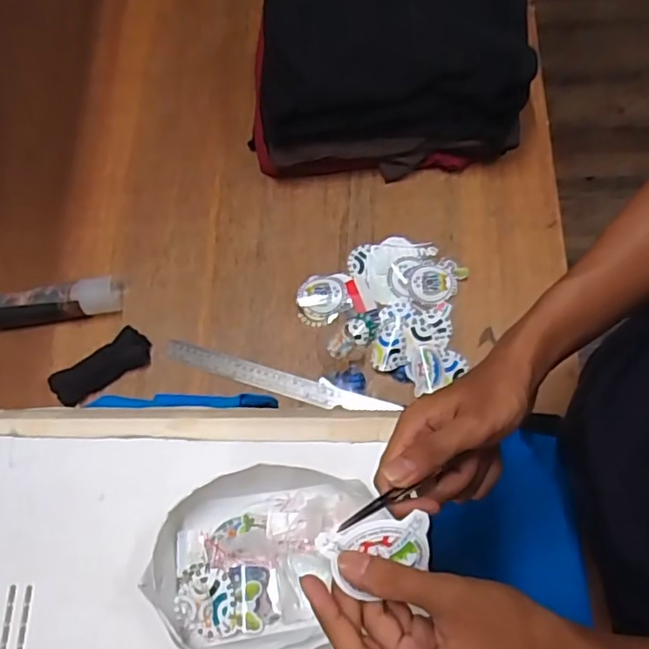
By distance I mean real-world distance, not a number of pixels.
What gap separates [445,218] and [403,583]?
57.4cm

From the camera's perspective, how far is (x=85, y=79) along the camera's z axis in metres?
0.907

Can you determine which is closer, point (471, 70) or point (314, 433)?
point (314, 433)

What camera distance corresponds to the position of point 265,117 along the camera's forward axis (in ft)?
2.408

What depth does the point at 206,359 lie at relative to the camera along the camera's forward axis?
2.497ft

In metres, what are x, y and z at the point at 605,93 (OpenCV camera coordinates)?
(0.871, -0.699, 1.779)

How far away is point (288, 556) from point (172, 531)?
10.2cm

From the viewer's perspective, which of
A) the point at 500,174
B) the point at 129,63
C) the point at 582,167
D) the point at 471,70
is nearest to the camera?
the point at 471,70

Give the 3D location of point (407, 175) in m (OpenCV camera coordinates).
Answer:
(0.120, -0.203, 0.814)

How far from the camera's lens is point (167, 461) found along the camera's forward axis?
55.2 centimetres

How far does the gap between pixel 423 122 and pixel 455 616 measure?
0.625 m

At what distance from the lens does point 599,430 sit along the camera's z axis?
48.3cm

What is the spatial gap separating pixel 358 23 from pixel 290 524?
1068mm

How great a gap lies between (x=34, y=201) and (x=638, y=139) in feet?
5.333

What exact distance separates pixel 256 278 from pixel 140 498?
1.148ft

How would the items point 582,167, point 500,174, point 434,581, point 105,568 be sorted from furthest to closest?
point 582,167 → point 500,174 → point 105,568 → point 434,581

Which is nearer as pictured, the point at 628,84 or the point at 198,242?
the point at 198,242

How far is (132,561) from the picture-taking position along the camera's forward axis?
0.525m

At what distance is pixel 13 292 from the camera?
80.7cm

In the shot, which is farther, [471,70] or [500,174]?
[500,174]

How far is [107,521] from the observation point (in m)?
0.540

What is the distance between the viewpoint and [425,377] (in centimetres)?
71.0

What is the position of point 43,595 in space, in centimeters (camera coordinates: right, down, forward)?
(-24.9, 24.5, 51.9)
